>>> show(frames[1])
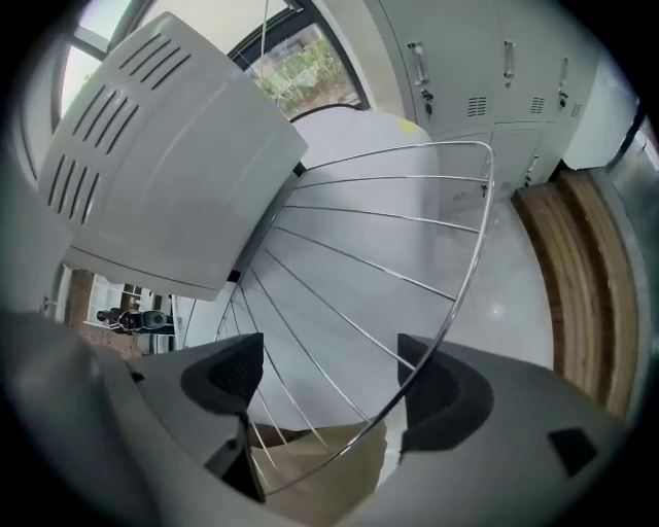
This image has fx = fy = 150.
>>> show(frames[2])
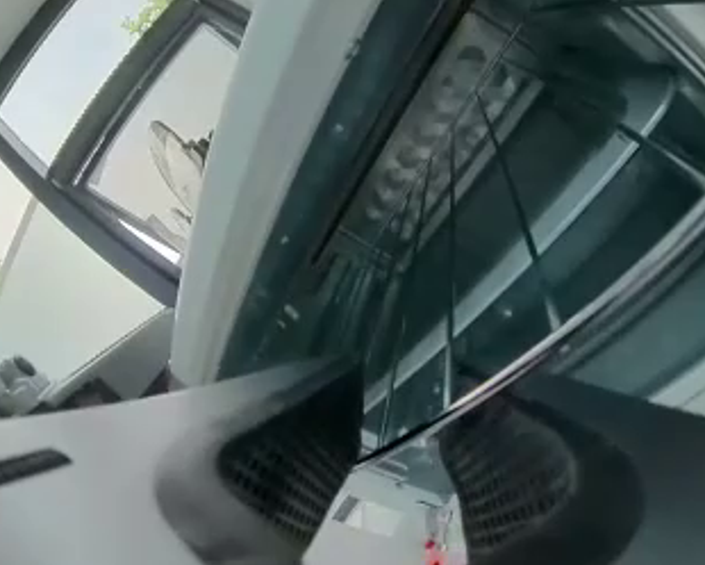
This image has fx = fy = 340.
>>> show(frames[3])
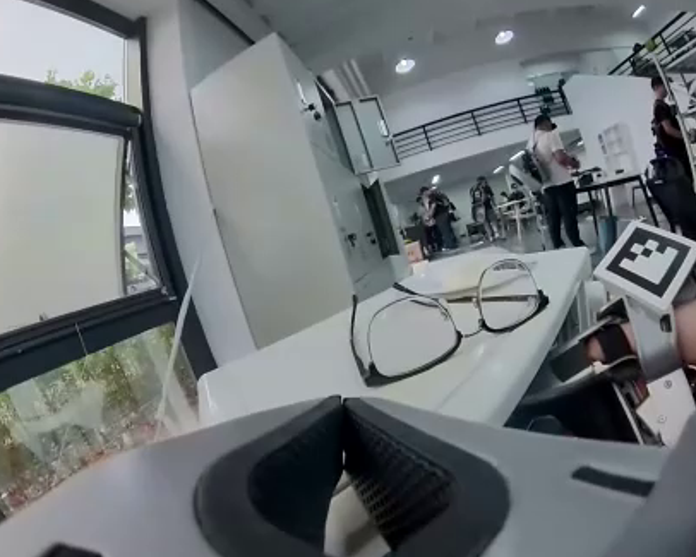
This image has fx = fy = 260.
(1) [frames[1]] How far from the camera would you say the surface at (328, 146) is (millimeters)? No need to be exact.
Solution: 204 millimetres
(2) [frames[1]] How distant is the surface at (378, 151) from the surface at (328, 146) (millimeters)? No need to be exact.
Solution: 90 millimetres
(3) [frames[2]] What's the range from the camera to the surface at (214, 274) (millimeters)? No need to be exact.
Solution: 140 millimetres
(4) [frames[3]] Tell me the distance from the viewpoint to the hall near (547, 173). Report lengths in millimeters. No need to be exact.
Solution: 2255 millimetres
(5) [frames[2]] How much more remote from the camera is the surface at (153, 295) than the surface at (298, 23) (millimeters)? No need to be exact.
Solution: 987 millimetres
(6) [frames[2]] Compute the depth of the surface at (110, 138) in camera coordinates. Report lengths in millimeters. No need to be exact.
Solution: 1066 millimetres
